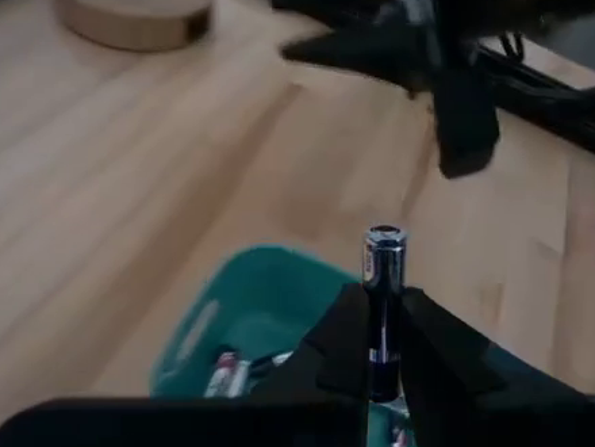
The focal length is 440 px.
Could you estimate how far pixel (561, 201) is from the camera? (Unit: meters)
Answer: 0.382
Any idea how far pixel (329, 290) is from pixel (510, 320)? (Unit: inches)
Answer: 5.9
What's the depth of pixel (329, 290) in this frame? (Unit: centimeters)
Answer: 23.7
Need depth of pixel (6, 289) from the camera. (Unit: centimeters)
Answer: 25.4
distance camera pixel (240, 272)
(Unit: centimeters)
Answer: 22.7
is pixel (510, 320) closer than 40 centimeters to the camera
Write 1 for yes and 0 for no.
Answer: 1
